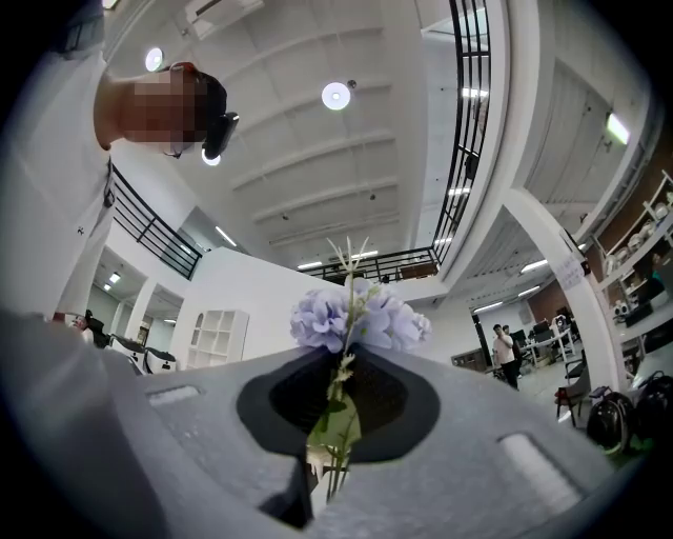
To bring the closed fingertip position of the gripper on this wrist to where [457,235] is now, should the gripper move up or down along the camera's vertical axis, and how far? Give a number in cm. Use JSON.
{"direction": "up", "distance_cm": 55.4}

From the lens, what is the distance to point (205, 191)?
13.444 feet

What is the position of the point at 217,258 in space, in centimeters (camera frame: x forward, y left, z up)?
(323.1, 291.5, 18.0)

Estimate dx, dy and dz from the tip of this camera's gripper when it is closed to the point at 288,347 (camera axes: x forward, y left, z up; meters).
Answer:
(1.689, 0.630, -0.960)

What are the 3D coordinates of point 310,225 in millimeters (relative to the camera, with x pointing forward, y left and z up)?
(6439, 1220, 1670)

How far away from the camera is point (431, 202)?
5685 millimetres

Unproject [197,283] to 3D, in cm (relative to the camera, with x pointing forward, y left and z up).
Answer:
(293.6, 329.2, -40.7)

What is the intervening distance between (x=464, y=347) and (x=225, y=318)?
536.5 centimetres

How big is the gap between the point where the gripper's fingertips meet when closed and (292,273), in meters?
2.439

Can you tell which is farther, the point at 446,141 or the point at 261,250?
the point at 261,250

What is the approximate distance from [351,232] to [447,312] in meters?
4.695

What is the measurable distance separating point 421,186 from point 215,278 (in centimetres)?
554.6

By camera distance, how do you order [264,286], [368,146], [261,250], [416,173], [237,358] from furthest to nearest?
[261,250] > [368,146] > [416,173] > [264,286] > [237,358]

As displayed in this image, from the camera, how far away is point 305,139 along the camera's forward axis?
12.685ft

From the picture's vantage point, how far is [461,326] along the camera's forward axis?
365.0 centimetres

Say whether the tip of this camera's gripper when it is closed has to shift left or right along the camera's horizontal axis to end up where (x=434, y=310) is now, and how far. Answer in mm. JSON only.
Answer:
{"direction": "right", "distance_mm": 2721}

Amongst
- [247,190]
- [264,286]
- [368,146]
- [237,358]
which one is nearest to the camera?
[237,358]

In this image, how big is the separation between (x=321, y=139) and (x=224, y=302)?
481.6cm

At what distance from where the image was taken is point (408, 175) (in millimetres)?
4162

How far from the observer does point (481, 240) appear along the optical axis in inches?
68.63

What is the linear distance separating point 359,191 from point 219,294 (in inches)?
199.89

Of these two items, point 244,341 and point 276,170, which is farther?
point 276,170

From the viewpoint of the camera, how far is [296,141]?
388.1 cm

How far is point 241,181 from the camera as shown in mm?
4598

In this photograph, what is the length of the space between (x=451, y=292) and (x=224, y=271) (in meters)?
4.908

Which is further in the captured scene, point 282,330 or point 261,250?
point 261,250

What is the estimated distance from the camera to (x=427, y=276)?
366.4 cm
